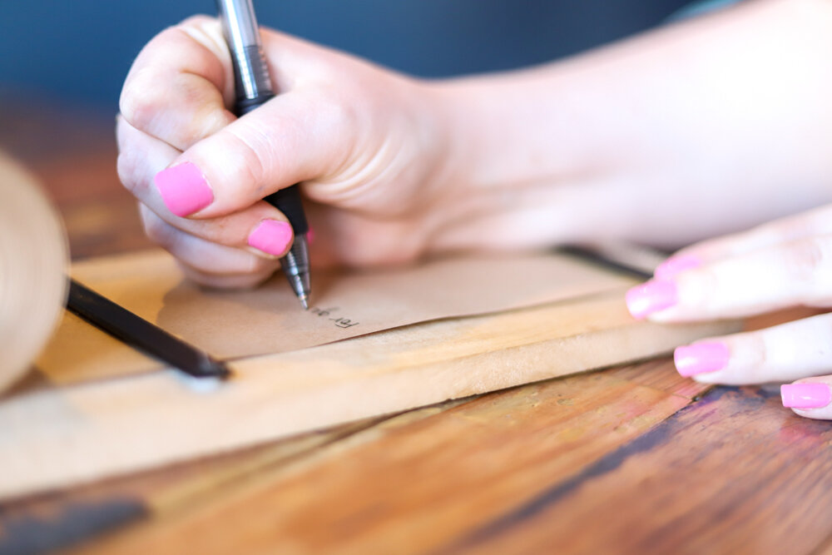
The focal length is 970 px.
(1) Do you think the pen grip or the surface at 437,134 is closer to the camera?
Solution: pen grip
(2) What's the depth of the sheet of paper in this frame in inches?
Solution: 10.5
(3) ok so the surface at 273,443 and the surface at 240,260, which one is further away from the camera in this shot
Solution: surface at 240,260
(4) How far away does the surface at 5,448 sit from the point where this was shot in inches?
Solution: 7.8
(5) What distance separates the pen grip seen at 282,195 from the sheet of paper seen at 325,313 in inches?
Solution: 1.5
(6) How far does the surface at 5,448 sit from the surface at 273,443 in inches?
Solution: 2.2
